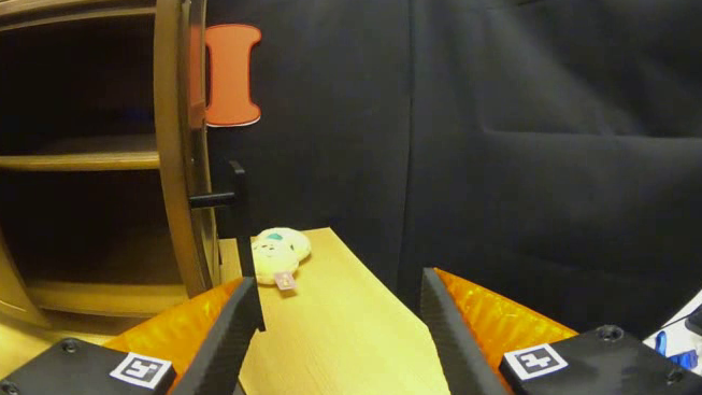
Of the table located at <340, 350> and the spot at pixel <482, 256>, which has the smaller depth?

The table located at <340, 350>.

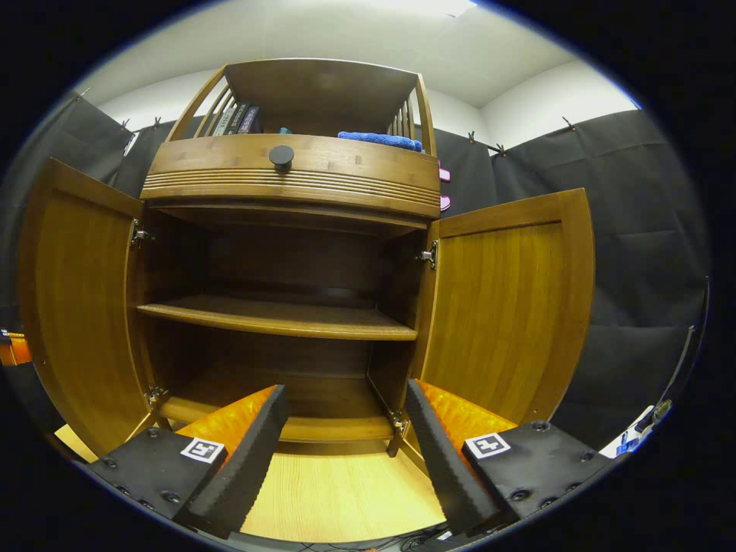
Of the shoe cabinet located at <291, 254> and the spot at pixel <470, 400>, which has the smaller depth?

The spot at pixel <470, 400>.

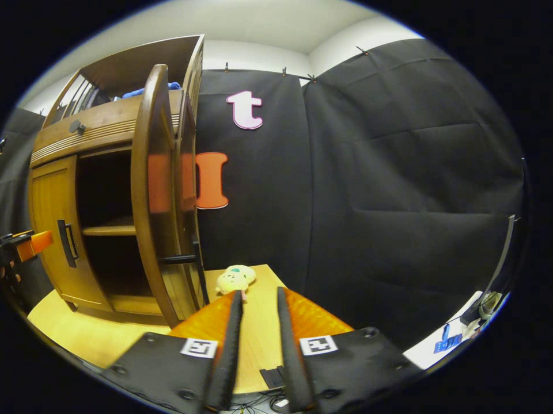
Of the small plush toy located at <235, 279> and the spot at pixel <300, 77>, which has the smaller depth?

The small plush toy located at <235, 279>.

